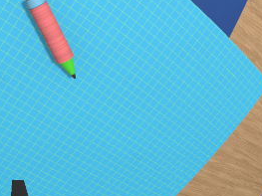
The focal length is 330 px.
depth at the marker near (x=51, y=32) = 0.31 meters
the spot at (x=143, y=33) depth = 0.36 meters
the spot at (x=23, y=111) camera distance = 0.35 meters
the spot at (x=213, y=63) depth value = 0.41 meters
d(the marker near (x=51, y=32), the spot at (x=143, y=33)) = 0.10 meters
